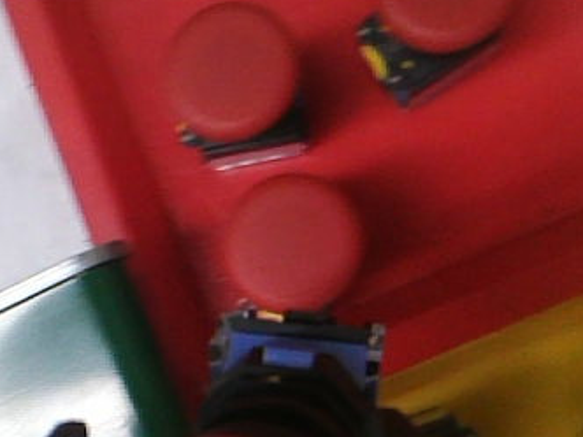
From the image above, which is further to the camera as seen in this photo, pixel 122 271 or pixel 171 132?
pixel 171 132

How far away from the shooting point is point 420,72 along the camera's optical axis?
274 millimetres

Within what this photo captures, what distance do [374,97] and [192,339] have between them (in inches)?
4.24

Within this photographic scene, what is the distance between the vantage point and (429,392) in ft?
0.990

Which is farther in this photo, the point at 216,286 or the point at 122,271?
the point at 216,286

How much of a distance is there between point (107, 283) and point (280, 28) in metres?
0.086

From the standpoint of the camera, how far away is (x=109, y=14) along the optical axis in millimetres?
321

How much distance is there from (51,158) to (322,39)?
0.109 m

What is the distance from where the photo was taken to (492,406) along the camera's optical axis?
11.90 inches

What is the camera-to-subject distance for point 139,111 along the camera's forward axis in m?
0.315

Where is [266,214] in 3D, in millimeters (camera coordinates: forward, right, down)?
(231, -7, -1)

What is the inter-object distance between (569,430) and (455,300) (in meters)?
0.068

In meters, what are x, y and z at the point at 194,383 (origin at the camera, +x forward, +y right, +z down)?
(0.273, -0.031, 0.053)

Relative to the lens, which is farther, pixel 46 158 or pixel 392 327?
pixel 46 158

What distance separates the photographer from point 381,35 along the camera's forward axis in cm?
27.5

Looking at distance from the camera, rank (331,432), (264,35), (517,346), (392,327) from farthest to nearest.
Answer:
(517,346)
(392,327)
(264,35)
(331,432)

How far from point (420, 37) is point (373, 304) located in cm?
9.9

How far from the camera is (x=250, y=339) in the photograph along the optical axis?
135 millimetres

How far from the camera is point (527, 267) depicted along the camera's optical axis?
279 millimetres

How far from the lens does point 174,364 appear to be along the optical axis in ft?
0.860

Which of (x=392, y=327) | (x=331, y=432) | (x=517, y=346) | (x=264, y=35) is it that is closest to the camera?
(x=331, y=432)

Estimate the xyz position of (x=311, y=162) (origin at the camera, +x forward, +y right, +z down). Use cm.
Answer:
(31.0, 0.7, -2.0)

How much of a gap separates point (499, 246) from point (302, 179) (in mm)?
99
